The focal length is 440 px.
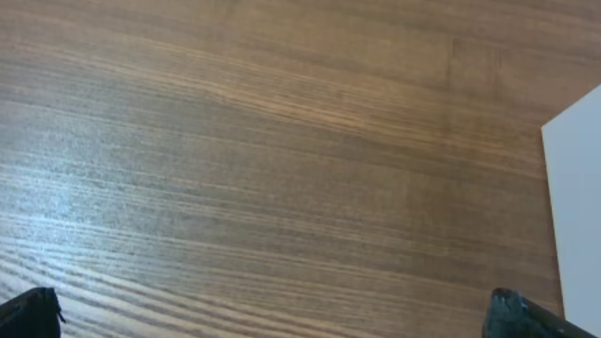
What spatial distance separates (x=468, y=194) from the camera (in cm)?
28.4

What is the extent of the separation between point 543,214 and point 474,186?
0.149 feet

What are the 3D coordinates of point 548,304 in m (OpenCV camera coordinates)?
(0.142, 0.078, 0.264)

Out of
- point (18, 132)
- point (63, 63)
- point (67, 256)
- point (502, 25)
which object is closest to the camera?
point (67, 256)

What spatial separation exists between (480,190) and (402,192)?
0.05 m

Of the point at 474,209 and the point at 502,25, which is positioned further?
the point at 502,25

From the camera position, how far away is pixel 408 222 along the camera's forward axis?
10.65 inches

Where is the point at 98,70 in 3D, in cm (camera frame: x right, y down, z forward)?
(-13.2, -6.5, 28.0)

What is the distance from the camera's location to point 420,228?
0.886 ft

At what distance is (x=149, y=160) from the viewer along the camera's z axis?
0.857ft

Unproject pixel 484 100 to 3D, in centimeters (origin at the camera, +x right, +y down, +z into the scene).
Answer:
(12.8, -4.9, 31.6)

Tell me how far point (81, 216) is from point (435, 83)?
0.24m

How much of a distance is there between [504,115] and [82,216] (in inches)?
11.04

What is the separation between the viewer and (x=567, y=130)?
28.3cm

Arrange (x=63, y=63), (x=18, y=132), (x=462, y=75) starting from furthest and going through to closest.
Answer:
(x=462, y=75), (x=63, y=63), (x=18, y=132)

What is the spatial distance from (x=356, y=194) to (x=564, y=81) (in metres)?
0.19

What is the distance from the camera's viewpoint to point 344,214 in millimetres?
266

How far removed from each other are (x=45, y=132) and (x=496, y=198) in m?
0.28

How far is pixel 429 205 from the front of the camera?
0.28m

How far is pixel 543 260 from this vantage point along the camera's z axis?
10.78 inches

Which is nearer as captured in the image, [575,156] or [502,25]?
[575,156]

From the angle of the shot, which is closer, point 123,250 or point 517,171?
point 123,250

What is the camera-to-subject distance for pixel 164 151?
0.27 meters
